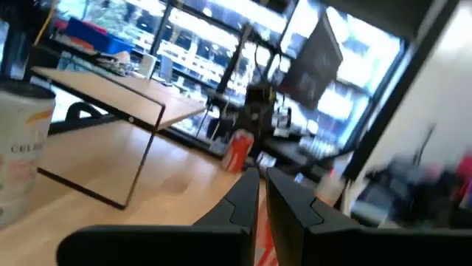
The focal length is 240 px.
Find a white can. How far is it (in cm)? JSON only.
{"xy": [26, 100], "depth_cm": 23.1}
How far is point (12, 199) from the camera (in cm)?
26.2
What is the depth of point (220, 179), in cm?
62.8
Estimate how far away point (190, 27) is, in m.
3.201
